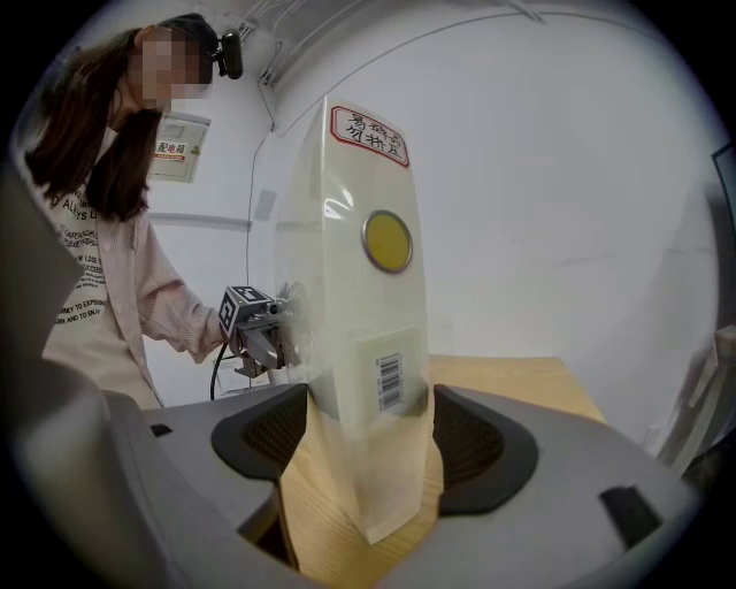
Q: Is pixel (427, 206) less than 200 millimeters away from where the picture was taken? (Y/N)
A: N
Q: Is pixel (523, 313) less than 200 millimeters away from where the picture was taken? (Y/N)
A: N
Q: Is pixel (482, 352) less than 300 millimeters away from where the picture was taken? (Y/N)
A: N
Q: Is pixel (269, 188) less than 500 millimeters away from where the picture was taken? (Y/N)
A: N
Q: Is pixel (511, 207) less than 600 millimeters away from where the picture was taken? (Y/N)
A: Y
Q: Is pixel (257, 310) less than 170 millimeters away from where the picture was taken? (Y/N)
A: N
